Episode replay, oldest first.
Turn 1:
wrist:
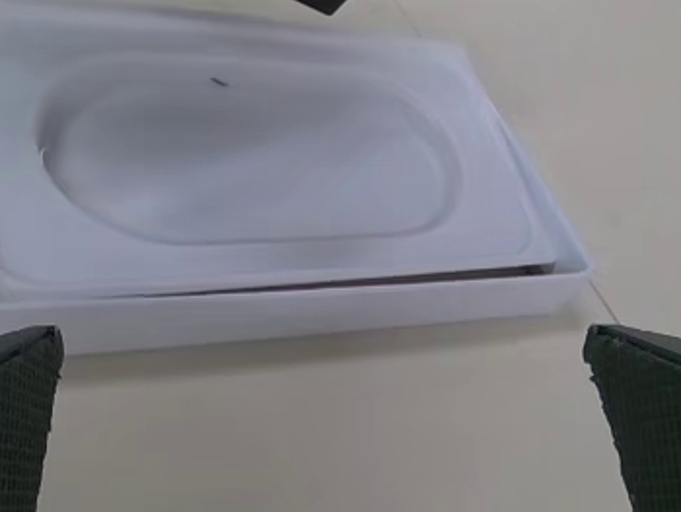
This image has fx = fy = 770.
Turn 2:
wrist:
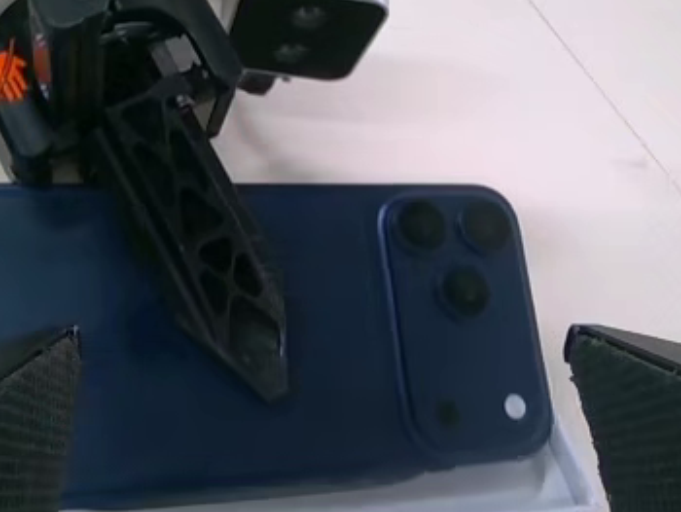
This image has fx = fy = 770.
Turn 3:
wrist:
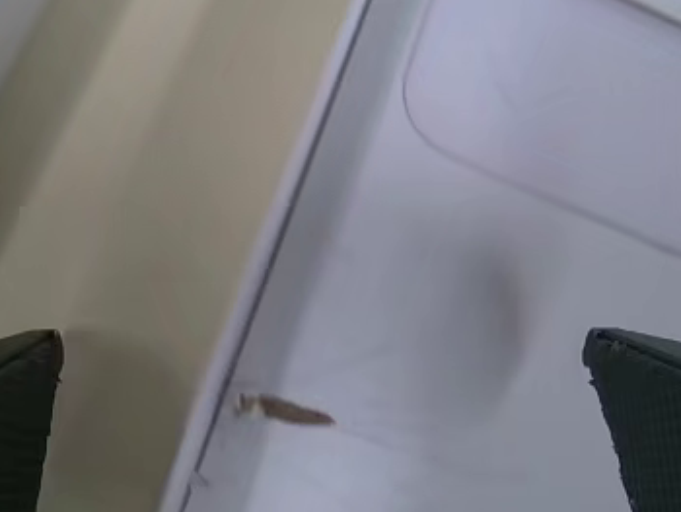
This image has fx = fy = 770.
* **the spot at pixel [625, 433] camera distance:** 9.5 cm
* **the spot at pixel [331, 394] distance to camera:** 11.0 cm
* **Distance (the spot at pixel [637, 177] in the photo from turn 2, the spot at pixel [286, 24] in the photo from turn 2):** 20.7 cm
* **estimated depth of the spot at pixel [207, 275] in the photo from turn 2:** 16.1 cm
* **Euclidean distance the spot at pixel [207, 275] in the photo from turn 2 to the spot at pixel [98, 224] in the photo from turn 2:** 3.4 cm
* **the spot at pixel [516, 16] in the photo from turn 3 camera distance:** 13.4 cm
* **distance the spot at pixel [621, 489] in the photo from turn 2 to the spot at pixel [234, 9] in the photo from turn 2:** 13.9 cm
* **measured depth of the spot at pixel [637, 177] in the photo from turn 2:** 34.2 cm
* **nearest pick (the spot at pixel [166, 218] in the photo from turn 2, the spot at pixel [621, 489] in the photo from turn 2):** the spot at pixel [621, 489] in the photo from turn 2
